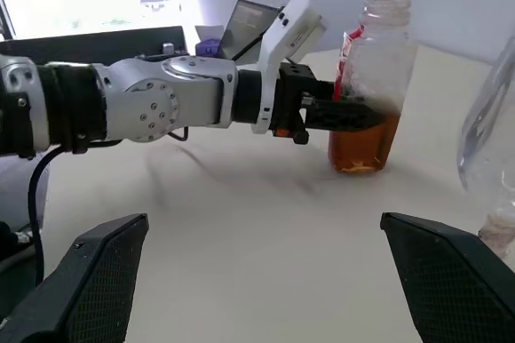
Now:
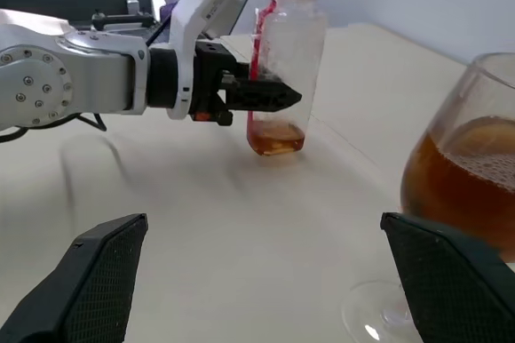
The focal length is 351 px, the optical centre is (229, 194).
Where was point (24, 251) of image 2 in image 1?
hidden
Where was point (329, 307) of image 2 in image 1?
[368, 305]
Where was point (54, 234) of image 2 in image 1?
hidden
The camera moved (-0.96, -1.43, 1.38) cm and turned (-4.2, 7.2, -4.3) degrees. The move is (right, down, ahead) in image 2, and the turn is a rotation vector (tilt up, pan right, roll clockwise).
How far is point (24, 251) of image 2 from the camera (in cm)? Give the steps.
Match in image 1: hidden, so can't triangulate
Depth by eye ~ 26.4 cm
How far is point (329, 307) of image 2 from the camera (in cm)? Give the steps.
Match in image 1: (368, 305)
Lens distortion: small
Corrected for the turn = (368, 305) rotated by (4.2, -7.2, 4.3) degrees = (310, 281)
Shift in y = 281 - 307 = -26 px
Pixels from centre = 281 - 194 = 87 px
Depth = (focal length * move down - pixels from centre * move ahead) / shift = (351 * (-1.43) - 87 * 1.38) / (-26) = (-501.93 - 120.06) / (-26) = -621.99 / (-26) = 23.9 cm
